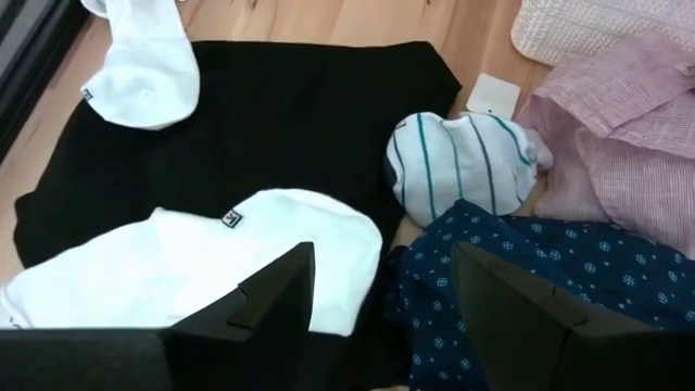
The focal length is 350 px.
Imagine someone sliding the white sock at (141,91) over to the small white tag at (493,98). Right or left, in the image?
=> right
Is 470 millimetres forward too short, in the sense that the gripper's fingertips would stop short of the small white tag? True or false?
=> false
